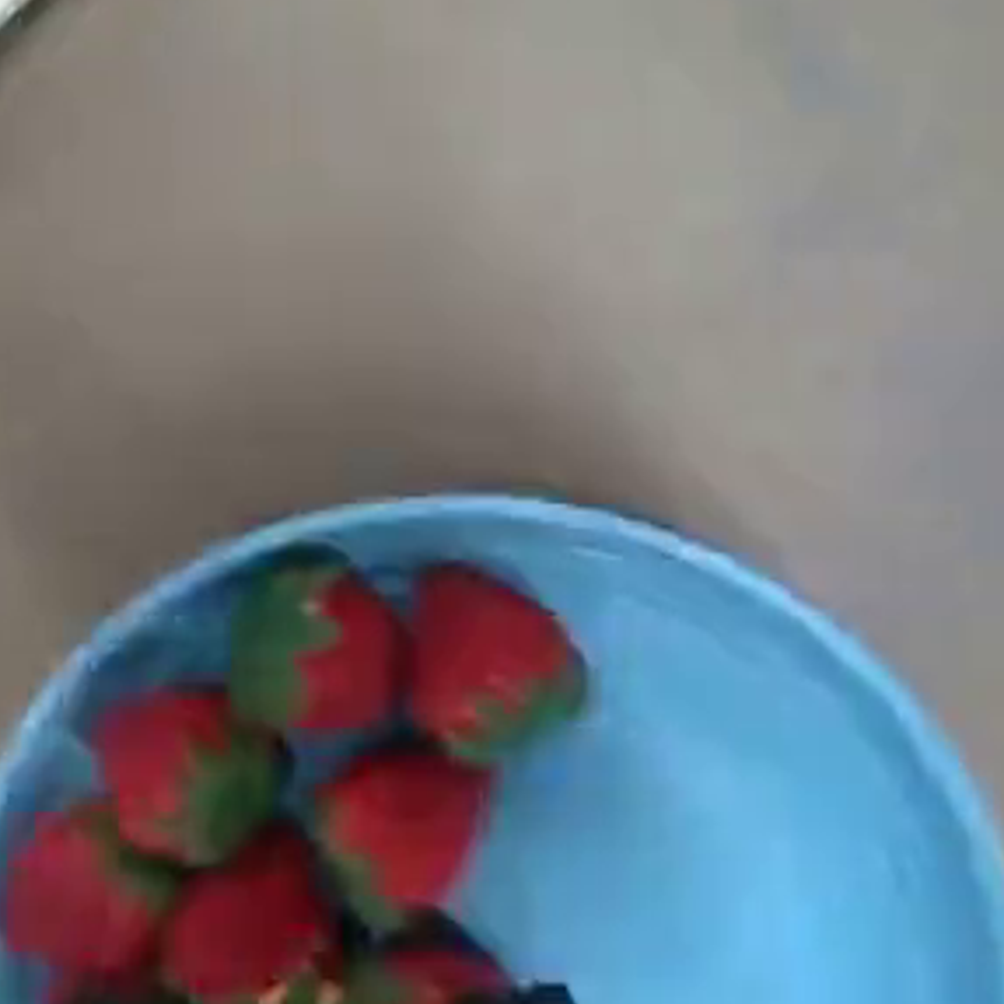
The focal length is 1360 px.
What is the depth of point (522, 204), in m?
0.240
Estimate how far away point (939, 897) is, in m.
0.242
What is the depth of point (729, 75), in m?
0.232
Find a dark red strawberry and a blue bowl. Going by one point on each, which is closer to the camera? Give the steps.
Dark red strawberry: pixel (495, 659), depth ≈ 22.8 cm
Blue bowl: pixel (760, 876), depth ≈ 25.7 cm
Compare the depths: 22.8 < 25.7
Closer to the camera: dark red strawberry
